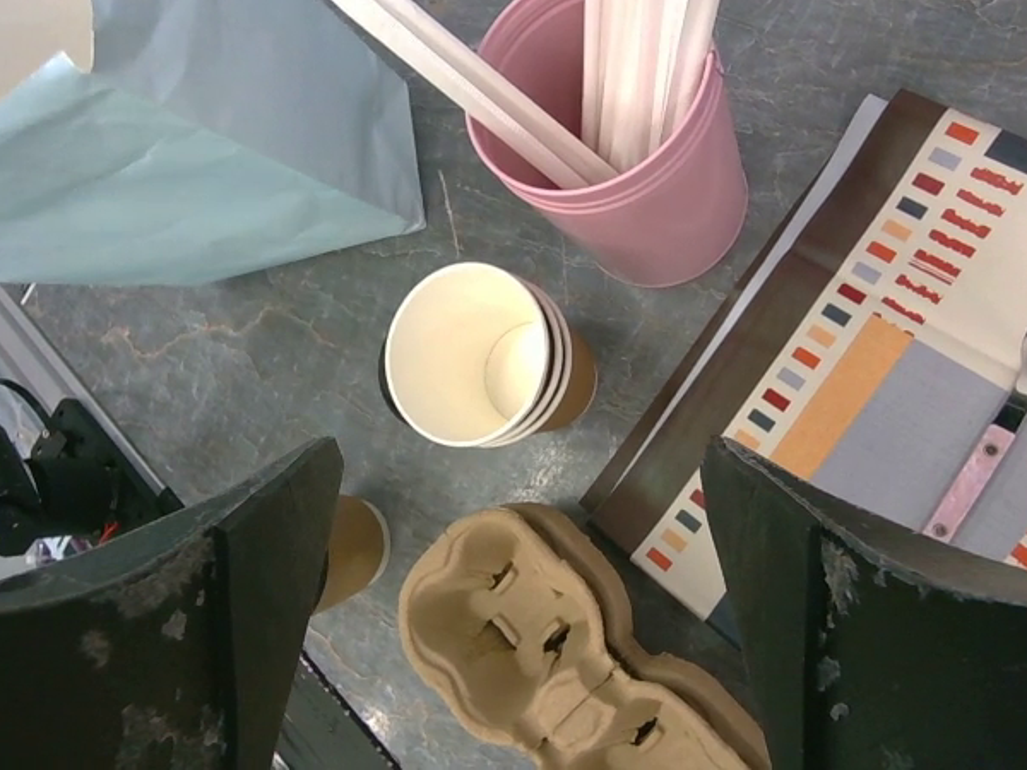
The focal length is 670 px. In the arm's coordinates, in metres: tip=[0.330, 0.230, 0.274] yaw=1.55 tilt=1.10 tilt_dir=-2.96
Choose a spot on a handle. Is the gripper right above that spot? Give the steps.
Handle: at (995, 444)
Spot straight below the gripper: (695, 476)
Gap right in the picture ≈ 0.147 m
Gap up in the picture ≈ 0.012 m
Picture right, in the arm's axes = (cos(yaw), sin(yaw)) = (cos(1.55), sin(1.55)) = (0.021, 1.000)
Picture up, in the arm's axes = (-sin(yaw), cos(yaw)) = (-1.000, 0.021)
Move = gap right × picture right + gap up × picture up = 0.147 × (0.021, 1.000) + 0.012 × (-1.000, 0.021) = (-0.009, 0.147) m
Target = tip + move = (0.330, 0.230) + (-0.009, 0.147) = (0.321, 0.377) m
Length of the move = √((-0.009)² + 0.147²) = 0.147 m
Lined up (within 0.02 m)? 0.147 ≥ 0.02, so no
